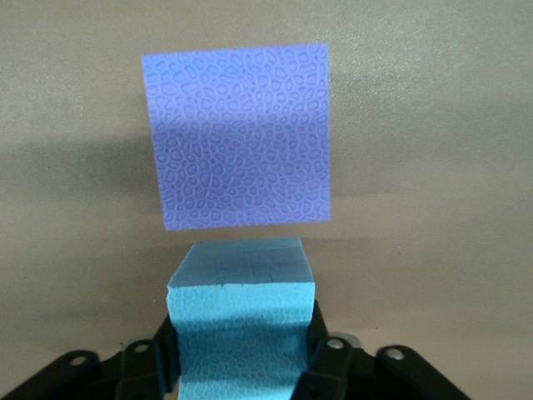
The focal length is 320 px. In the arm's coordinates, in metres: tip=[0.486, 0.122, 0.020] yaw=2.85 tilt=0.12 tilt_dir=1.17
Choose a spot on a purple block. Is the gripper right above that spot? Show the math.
Purple block: at (240, 138)
Where the gripper would land: (247, 318)
Error right in the image ≈ 0.003 m
Error up in the image ≈ 0.092 m
Image right, in the arm's axes = (cos(yaw), sin(yaw)) = (cos(2.85), sin(2.85)) = (-0.958, 0.287)
Image up, in the arm's axes = (-sin(yaw), cos(yaw)) = (-0.287, -0.958)
Move = error right × image right + error up × image up = 0.003 × (-0.958, 0.287) + 0.092 × (-0.287, -0.958) = (-0.029, -0.087) m
New position = tip + move = (0.486, 0.122) + (-0.029, -0.087) = (0.457, 0.035) m
Distance to move = √((-0.029)² + (-0.087)²) = 0.092 m
Lined up (within 0.02 m)? 0.092 ≥ 0.02, so no
